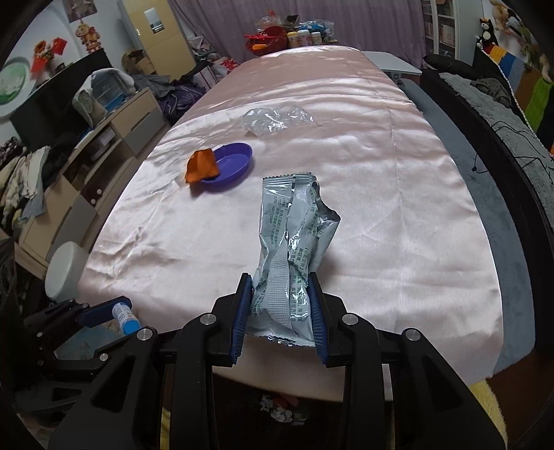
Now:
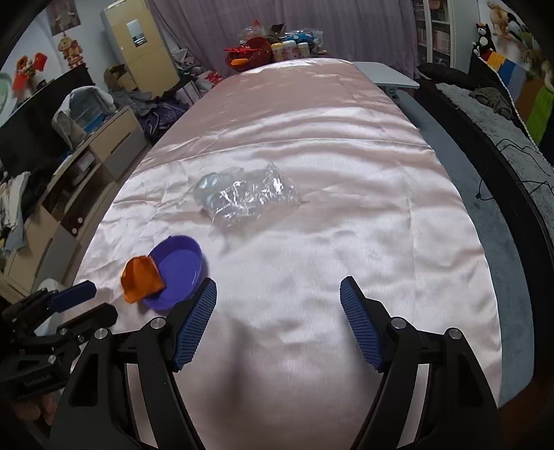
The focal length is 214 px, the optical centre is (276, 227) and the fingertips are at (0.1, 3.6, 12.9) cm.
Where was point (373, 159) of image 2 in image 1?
[367, 105]
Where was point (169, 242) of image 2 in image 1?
[222, 149]
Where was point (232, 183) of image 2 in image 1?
[271, 111]
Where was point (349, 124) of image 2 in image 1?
[352, 88]
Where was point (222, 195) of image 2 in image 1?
[264, 120]
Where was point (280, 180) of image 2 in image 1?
[305, 112]
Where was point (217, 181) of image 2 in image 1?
[260, 111]
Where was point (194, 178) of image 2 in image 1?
[236, 119]
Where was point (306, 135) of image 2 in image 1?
[320, 93]
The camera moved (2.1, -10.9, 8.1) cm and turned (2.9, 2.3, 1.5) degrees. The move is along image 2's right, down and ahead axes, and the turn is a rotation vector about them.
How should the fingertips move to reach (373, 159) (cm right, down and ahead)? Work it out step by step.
Same point in image 1: (367, 105)
Lens distortion: too large to triangulate
Estimated depth ≈ 21.5 cm
Right of the camera ≈ 10.9 cm
Down from the camera ≈ -7.8 cm
Offset = (right, down, depth) − fingertips = (10.9, -7.8, 21.5) − (0.1, 3.6, 12.9) = (10.8, -11.4, 8.6) cm
Between the fingers? no
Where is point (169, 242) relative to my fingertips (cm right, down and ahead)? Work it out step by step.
Same point in image 1: (222, 149)
Lens distortion: too large to triangulate
Estimated depth ≈ 20.1 cm
Right of the camera ≈ -11.1 cm
Down from the camera ≈ 1.5 cm
Offset = (right, down, depth) − fingertips = (-11.1, 1.5, 20.1) − (0.1, 3.6, 12.9) = (-11.2, -2.1, 7.2) cm
Between the fingers? no
